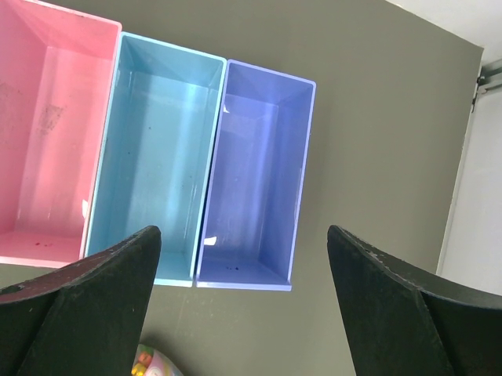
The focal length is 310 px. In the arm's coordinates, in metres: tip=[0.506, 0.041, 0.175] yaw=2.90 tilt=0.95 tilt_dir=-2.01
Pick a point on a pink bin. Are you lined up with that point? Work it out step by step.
Pink bin: pixel (58, 51)
Going straight down, the gripper lands at: (204, 218)
Error right in the picture ≈ -0.127 m
Error up in the picture ≈ 0.142 m
Picture right, in the arm's axes = (cos(yaw), sin(yaw)) = (cos(2.90), sin(2.90)) = (-0.971, 0.239)
Picture up, in the arm's axes = (-sin(yaw), cos(yaw)) = (-0.239, -0.971)
Move = error right * picture right + error up * picture up = -0.127 * (-0.971, 0.239) + 0.142 * (-0.239, -0.971) = (0.089, -0.168) m
New position = tip + move = (0.506, 0.041) + (0.089, -0.168) = (0.595, -0.127) m
Length of the move = sqrt(0.089^2 + (-0.168)^2) = 0.190 m
Lined up (within 0.02 m)? 0.190 >= 0.02, so no
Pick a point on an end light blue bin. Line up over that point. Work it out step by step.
End light blue bin: pixel (267, 105)
Going straight down, the gripper lands at: (204, 218)
Error right in the picture ≈ 0.062 m
Error up in the picture ≈ 0.114 m
Picture right, in the arm's axes = (cos(yaw), sin(yaw)) = (cos(2.90), sin(2.90)) = (-0.971, 0.239)
Picture up, in the arm's axes = (-sin(yaw), cos(yaw)) = (-0.239, -0.971)
Move = error right * picture right + error up * picture up = 0.062 * (-0.971, 0.239) + 0.114 * (-0.239, -0.971) = (-0.087, -0.096) m
New position = tip + move = (0.506, 0.041) + (-0.087, -0.096) = (0.419, -0.055) m
Length of the move = sqrt((-0.087)^2 + (-0.096)^2) = 0.130 m
Lined up before the move (within 0.02 m)? 0.130 >= 0.02, so no
